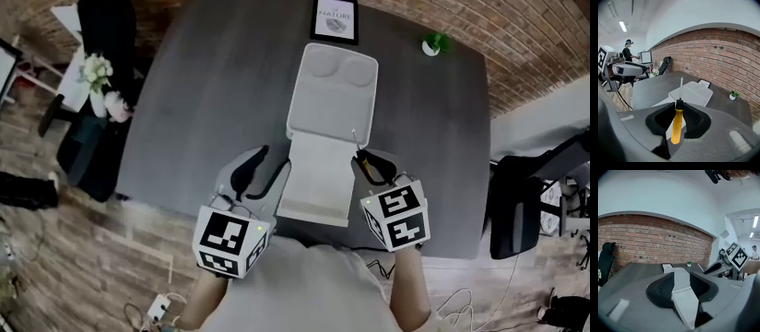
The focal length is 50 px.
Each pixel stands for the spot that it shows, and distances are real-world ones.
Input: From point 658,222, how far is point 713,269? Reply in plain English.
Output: The direct distance between point 658,222 and point 713,269 works out to 78.2 cm.
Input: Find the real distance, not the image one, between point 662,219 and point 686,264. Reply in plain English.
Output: The 3D distance between point 662,219 and point 686,264 comes to 80.3 cm.
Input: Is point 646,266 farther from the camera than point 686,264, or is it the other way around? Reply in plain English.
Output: Measured from the camera, the farther of point 646,266 and point 686,264 is point 686,264.
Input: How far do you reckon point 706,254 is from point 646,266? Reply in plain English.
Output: Going straight from point 706,254 to point 646,266 covers 118.4 cm.
